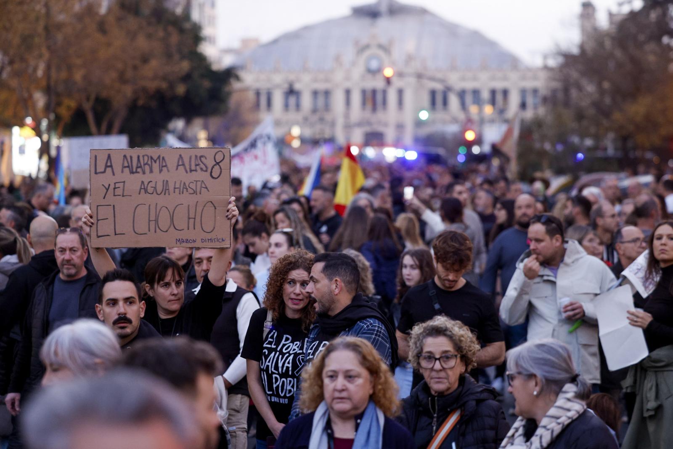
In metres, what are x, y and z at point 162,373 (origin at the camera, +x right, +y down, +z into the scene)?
(-0.44, 0.38, 2.46)

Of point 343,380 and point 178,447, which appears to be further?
point 343,380

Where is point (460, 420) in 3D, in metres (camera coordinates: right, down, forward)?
(0.58, 0.91, 4.46)

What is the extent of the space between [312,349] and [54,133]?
38890 millimetres

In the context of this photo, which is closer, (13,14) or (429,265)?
(429,265)

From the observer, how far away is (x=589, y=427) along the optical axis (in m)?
4.00

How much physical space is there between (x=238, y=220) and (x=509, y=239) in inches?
109

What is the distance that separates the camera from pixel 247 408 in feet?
20.1

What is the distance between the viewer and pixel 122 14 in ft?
117

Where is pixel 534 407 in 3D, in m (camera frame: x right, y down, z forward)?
(0.83, 0.77, 4.02)

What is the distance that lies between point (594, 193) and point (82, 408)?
39.0 feet

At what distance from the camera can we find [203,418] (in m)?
2.26

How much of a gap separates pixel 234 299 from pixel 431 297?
127cm

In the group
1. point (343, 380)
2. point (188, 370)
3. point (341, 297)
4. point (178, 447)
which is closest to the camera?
point (178, 447)

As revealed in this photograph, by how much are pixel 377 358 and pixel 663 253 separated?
3.16 m

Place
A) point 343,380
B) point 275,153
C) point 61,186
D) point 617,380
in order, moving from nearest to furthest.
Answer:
point 343,380 → point 617,380 → point 61,186 → point 275,153

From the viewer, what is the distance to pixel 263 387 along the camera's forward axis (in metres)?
5.29

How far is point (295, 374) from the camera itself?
16.8 feet

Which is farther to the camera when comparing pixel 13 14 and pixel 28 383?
pixel 13 14

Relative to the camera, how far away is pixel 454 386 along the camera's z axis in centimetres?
454

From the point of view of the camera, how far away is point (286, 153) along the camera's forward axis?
247ft

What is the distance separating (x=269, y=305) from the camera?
210 inches

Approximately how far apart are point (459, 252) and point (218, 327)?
5.34ft
